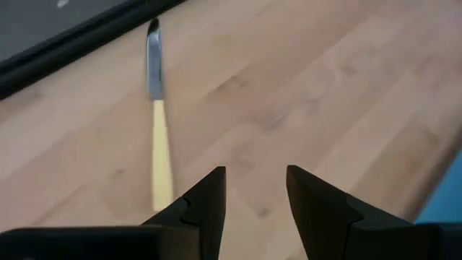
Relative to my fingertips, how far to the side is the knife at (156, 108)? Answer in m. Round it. Left 0.09 meters.
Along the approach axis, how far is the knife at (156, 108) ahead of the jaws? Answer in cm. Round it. About 15 centimeters.
